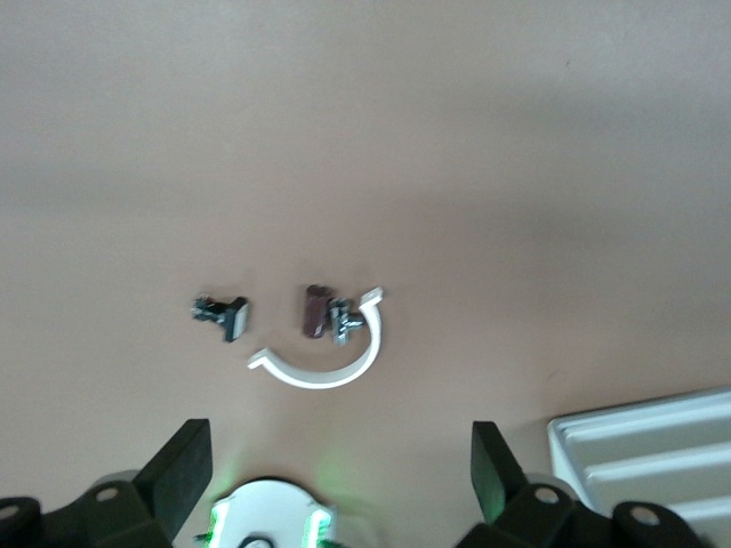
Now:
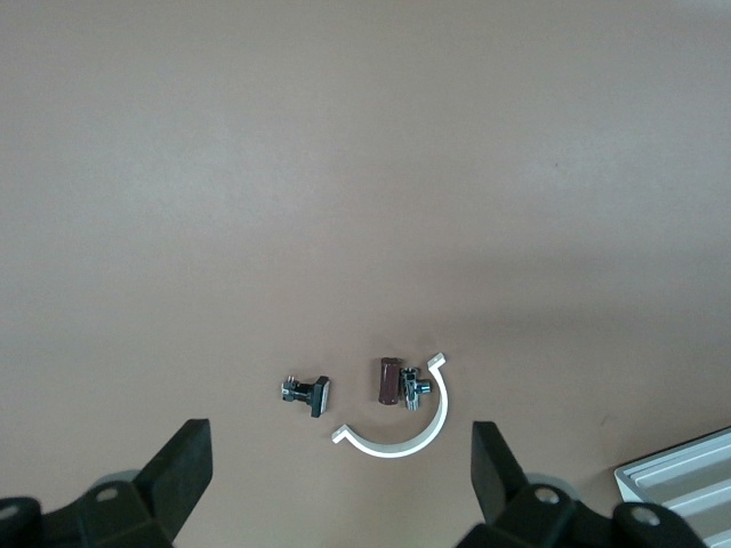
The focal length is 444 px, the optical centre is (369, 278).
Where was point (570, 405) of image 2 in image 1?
[518, 357]
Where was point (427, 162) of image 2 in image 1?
[388, 38]
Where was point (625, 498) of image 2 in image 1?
[554, 453]
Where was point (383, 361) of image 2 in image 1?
[309, 290]
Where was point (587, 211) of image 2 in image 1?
[594, 136]
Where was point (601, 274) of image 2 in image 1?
[590, 219]
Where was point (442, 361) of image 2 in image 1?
[379, 298]
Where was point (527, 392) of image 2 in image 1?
[472, 338]
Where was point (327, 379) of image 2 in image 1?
[245, 301]
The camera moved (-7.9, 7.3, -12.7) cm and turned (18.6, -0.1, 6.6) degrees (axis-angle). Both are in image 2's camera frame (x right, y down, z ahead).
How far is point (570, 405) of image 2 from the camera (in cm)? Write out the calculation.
Match in image 1: (518, 357)
Lens distortion: small
Without the rotation = (518, 357) rotated by (-18.6, 0.1, -6.6) degrees = (554, 500)
Disparity in y = 500 − 405 = 95 px
Pixels from centre = 500 − 278 = 222 px
Depth = (focal length × move down − pixels from centre × move ahead) / disparity = (444 × 7.3 − 222 × (-12.7)) / 95 = (3241.2 − (-2819.4)) / 95 = 6060.6 / 95 = 63.8 cm
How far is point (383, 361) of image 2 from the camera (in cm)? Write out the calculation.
Match in image 1: (309, 290)
Lens distortion: small
Without the rotation = (309, 290) rotated by (-18.6, 0.1, -6.6) degrees = (316, 448)
Disparity in y = 448 − 361 = 87 px
Pixels from centre = 448 − 278 = 170 px
Depth = (focal length × move down − pixels from centre × move ahead) / disparity = (444 × 7.3 − 170 × (-12.7)) / 87 = (3241.2 − (-2159)) / 87 = 5400.2 / 87 = 62.1 cm
